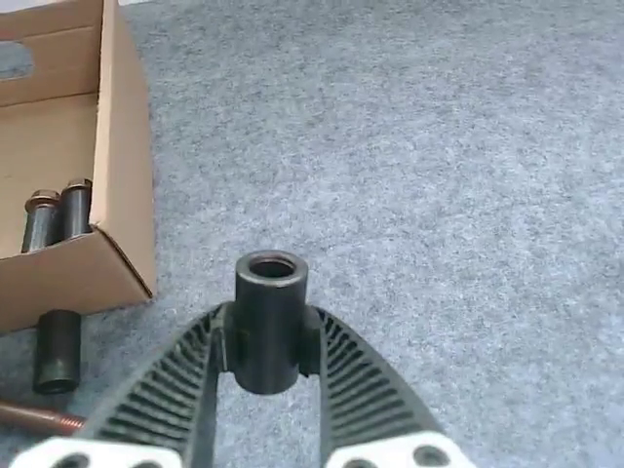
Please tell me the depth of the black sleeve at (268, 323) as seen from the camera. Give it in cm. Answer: The camera is 11.0 cm from the black sleeve at (268, 323).
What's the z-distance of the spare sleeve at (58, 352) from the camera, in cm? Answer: 19.6 cm or so.
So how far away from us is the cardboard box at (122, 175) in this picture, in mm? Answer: 213 mm or so.
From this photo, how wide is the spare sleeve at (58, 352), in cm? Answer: 1.9 cm, roughly.
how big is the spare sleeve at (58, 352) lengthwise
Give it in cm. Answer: 3.6 cm.
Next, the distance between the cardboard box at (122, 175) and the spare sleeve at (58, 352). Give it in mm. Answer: approx 85 mm
